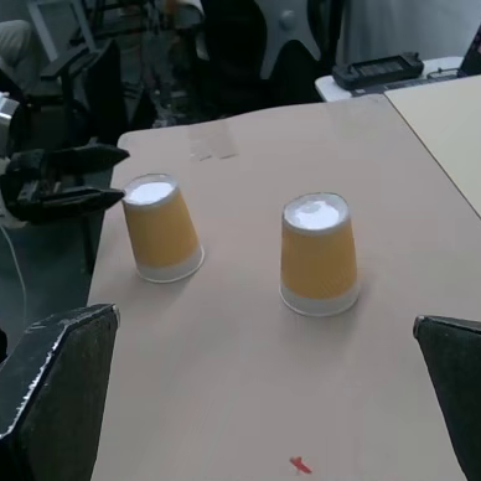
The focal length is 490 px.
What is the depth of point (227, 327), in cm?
42.4
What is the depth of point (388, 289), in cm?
43.4
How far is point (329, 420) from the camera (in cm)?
34.6
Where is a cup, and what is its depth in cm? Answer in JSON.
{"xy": [320, 285], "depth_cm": 39.7}
